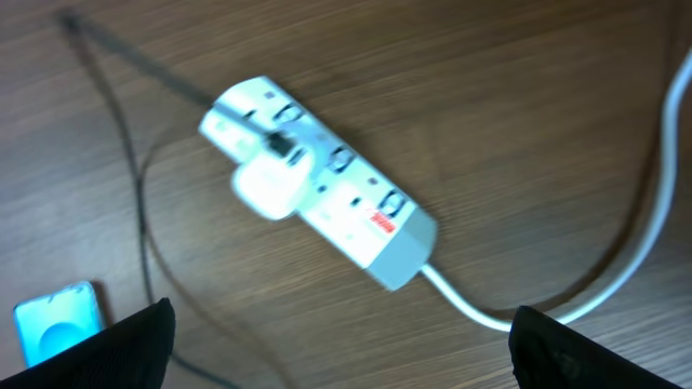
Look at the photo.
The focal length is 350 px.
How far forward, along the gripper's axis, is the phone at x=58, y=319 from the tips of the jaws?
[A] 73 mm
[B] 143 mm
B

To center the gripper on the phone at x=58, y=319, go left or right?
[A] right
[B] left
B

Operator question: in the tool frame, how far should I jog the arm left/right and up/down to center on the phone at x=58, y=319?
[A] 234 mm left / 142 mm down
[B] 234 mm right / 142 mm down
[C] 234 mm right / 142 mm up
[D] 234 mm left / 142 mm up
A

